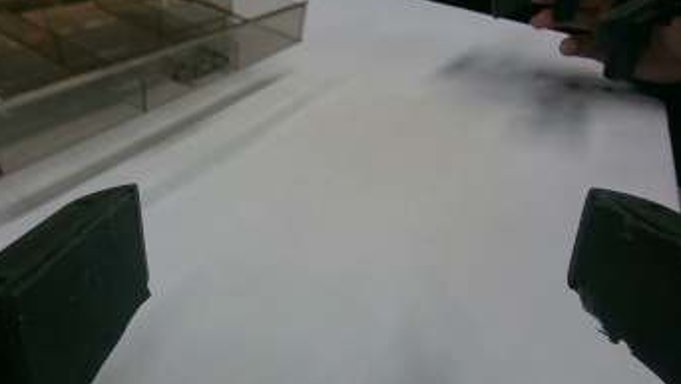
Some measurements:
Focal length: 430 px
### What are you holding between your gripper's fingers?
Nothing

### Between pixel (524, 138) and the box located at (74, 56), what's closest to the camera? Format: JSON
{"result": "box located at (74, 56)"}

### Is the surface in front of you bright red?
No, it's whitish

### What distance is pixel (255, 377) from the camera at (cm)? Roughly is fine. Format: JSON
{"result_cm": 15}

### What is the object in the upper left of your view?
A clear plastic divided box

